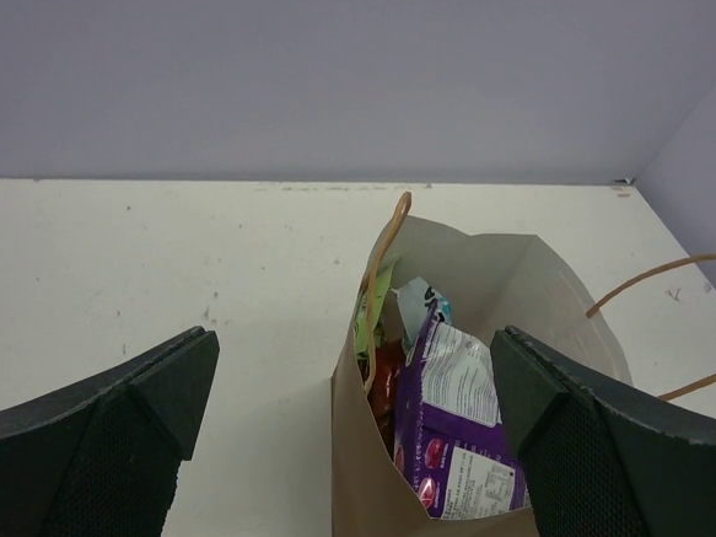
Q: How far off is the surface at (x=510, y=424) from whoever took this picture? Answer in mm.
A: 138
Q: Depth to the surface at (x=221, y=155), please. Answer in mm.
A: 681
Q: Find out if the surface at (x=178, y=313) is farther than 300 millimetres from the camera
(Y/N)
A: Y
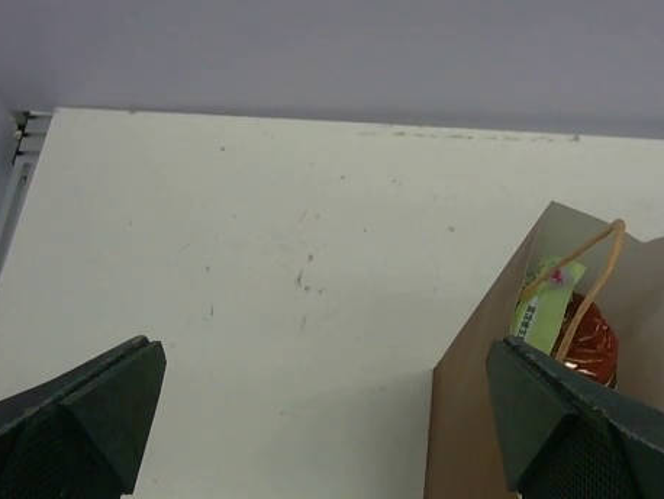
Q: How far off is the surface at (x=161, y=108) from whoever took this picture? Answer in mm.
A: 704
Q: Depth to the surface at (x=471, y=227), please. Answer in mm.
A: 641
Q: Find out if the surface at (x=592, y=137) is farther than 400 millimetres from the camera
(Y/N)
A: Y
